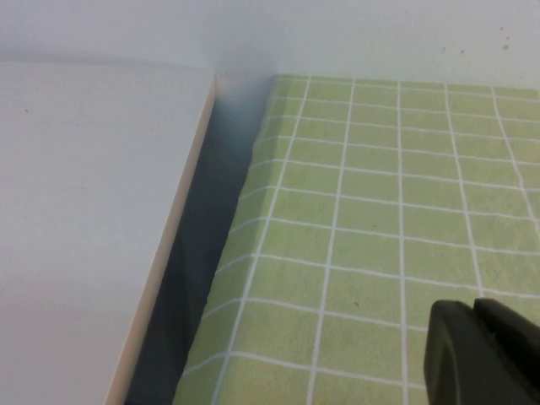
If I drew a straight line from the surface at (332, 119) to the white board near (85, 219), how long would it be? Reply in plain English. I get 246mm.
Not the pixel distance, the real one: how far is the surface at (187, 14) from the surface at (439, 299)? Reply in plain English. Best guess: 397mm.
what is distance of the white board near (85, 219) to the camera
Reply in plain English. Looks like 386mm.
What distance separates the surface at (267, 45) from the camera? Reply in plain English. Approximately 554mm.
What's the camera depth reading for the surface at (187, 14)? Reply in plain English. Looks like 546mm.
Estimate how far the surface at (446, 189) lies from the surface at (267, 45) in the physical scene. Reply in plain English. Looks like 260mm.
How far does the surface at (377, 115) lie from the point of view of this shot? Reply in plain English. Close to 501mm.
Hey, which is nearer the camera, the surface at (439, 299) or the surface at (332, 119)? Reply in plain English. The surface at (439, 299) is the nearer one.
